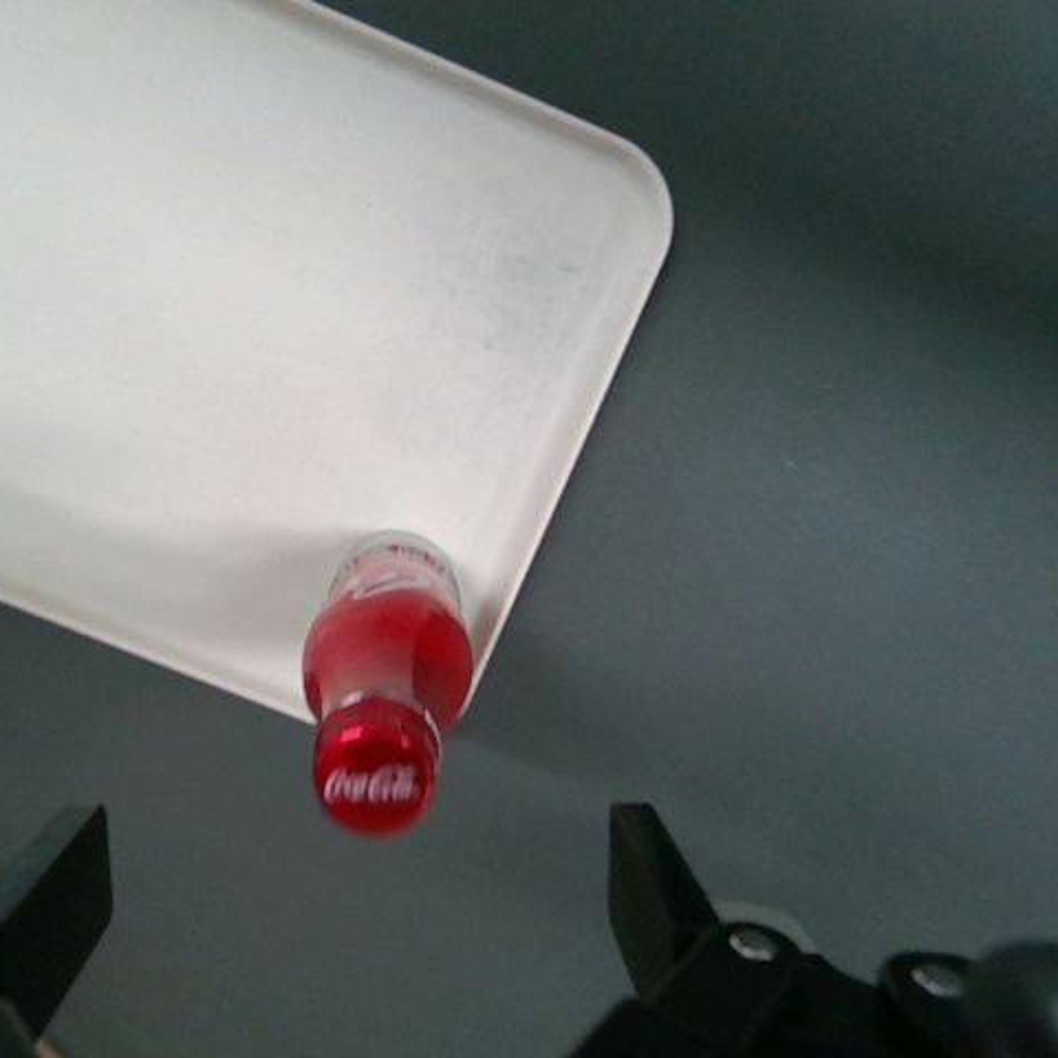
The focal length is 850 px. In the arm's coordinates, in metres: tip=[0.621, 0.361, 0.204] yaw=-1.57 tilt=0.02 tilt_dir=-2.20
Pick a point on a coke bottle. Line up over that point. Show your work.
Coke bottle: pixel (380, 706)
Going straight down, the gripper lands at: (359, 725)
Error right in the image ~ 0.005 m
Error up in the image ~ 0.002 m
Image right, in the arm's axes = (cos(yaw), sin(yaw)) = (cos(-1.57), sin(-1.57)) = (0.001, -1.000)
Image up, in the arm's axes = (-sin(yaw), cos(yaw)) = (1.000, 0.001)
Move = error right * image right + error up * image up = 0.005 * (0.001, -1.000) + 0.002 * (1.000, 0.001) = (0.002, -0.005) m
Target = tip + move = (0.621, 0.361) + (0.002, -0.005) = (0.623, 0.356) m
Length of the move = sqrt(0.002**2 + (-0.005)**2) = 0.005 m
Lined up before moving (within 0.02 m)? 0.005 < 0.02, so yes
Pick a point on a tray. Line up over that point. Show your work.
Tray: pixel (18, 287)
Going straight down, the gripper lands at: (359, 725)
Error right in the image ~ -0.141 m
Error up in the image ~ 0.126 m
Image right, in the arm's axes = (cos(yaw), sin(yaw)) = (cos(-1.57), sin(-1.57)) = (0.001, -1.000)
Image up, in the arm's axes = (-sin(yaw), cos(yaw)) = (1.000, 0.001)
Move = error right * image right + error up * image up = -0.141 * (0.001, -1.000) + 0.126 * (1.000, 0.001) = (0.126, 0.141) m
Target = tip + move = (0.621, 0.361) + (0.126, 0.141) = (0.747, 0.502) m
Length of the move = sqrt(0.126**2 + 0.141**2) = 0.189 m
Lined up before moving (within 0.02 m)? 0.189 >= 0.02, so no
